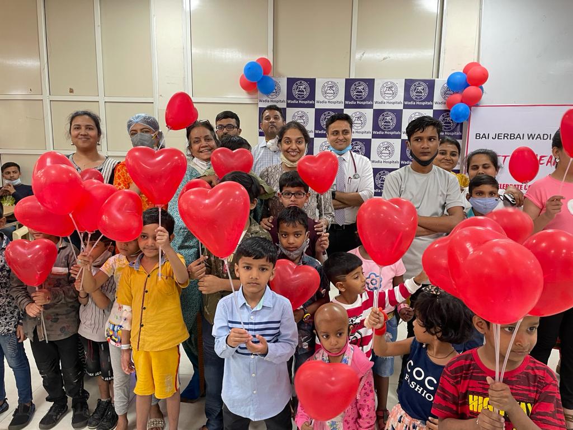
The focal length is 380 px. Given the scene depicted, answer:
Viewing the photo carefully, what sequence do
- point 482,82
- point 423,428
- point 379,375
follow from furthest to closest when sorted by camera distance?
point 482,82, point 379,375, point 423,428

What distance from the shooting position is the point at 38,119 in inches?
179

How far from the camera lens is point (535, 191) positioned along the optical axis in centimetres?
171

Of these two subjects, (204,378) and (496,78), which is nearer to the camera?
(204,378)

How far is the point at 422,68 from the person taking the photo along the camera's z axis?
168 inches

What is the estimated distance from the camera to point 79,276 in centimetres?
169

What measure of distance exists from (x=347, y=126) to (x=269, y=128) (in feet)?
2.24

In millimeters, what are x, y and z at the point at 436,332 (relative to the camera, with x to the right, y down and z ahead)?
(482, 379, 1218)

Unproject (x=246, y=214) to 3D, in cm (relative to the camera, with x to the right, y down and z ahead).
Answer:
(-14, 0, 129)

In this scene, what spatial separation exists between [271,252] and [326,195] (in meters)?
0.81

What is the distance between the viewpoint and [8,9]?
4422mm

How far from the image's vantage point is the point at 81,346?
193cm

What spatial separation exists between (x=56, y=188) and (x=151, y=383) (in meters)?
0.90

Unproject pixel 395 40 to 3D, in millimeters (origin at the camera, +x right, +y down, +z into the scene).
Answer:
(1224, -1950, 4230)

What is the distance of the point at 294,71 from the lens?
14.3 feet

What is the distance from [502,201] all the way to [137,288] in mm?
1869

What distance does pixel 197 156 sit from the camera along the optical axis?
2236mm

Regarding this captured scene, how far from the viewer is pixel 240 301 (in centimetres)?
138

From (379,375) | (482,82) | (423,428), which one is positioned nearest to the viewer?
(423,428)

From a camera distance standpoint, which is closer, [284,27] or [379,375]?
[379,375]

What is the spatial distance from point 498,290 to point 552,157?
13.3 ft

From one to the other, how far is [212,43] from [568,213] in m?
3.90

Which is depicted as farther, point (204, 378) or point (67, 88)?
point (67, 88)
